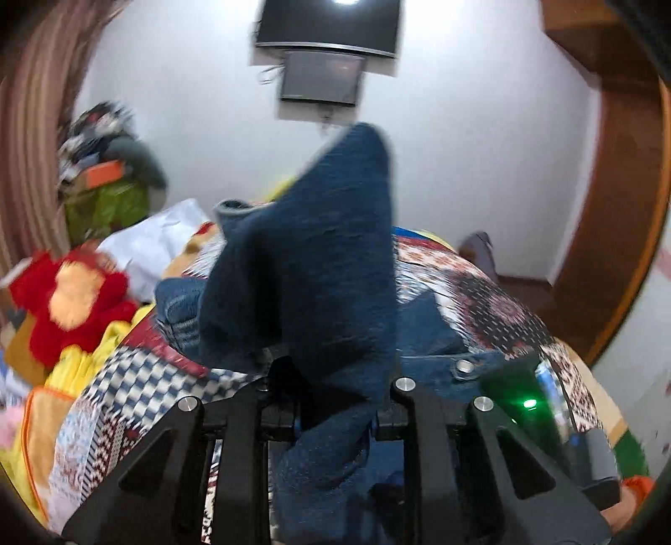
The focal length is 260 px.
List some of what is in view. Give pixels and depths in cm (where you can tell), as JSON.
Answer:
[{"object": "jeans", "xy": [318, 268], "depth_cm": 6.4}, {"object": "patchwork quilt", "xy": [495, 302], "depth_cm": 46.9}, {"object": "wall TV", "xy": [327, 25]}]

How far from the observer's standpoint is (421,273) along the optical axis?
526 millimetres

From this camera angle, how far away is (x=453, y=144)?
1.23 metres

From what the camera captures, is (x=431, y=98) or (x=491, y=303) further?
(x=431, y=98)

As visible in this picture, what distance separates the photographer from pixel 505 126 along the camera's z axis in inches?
44.90

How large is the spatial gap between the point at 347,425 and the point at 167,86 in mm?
1741

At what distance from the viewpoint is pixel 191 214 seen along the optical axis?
741mm

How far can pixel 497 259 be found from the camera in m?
1.63

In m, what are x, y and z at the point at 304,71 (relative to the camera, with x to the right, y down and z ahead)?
(-0.153, -0.962, 0.969)

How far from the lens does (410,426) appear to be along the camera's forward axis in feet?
0.21

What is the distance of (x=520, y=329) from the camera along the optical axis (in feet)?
1.31

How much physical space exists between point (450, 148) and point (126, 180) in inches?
72.25

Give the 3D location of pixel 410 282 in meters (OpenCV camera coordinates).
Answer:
(0.138, 0.022, 0.464)

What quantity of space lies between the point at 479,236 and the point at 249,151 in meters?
1.44

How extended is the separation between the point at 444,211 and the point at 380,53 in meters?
0.98

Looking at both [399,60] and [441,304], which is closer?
[441,304]

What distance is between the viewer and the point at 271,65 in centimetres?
99.3

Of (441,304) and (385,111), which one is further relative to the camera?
(385,111)
